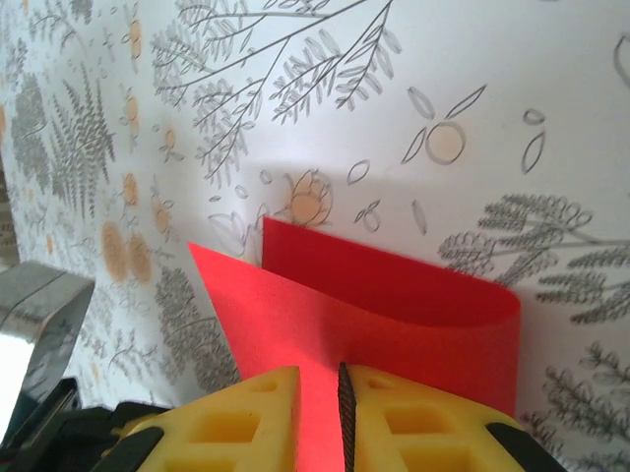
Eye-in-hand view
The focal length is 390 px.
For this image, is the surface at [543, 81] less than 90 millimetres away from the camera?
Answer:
yes
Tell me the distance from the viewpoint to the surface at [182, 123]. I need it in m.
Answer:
0.166
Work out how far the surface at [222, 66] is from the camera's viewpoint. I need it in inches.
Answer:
5.5
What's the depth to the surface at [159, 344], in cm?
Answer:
22.0
